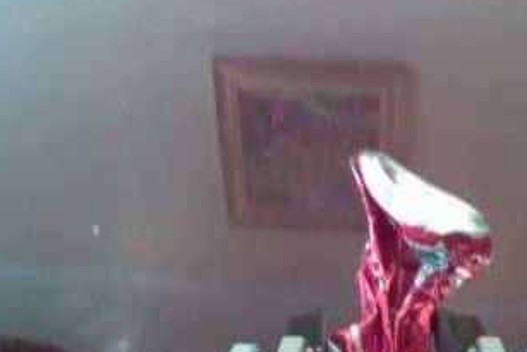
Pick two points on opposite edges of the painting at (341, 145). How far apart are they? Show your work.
Physical span ≈ 13.2 cm
Edge pixels: (220, 142), (410, 147)
Span in the image = sqrt((410 - 220)^2 + (147 - 142)^2) = 190 px
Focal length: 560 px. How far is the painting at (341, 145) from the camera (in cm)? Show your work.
Distance from the camera = focal length * physical span / span in the image = 560 * 13.2 / 190 = 38.9 cm
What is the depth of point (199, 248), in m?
0.321
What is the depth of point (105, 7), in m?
0.534
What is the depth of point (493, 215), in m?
0.340
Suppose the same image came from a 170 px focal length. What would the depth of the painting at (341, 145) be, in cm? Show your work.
Distance from the camera = focal length * physical span / span in the image = 170 * 13.2 / 190 = 11.8 cm
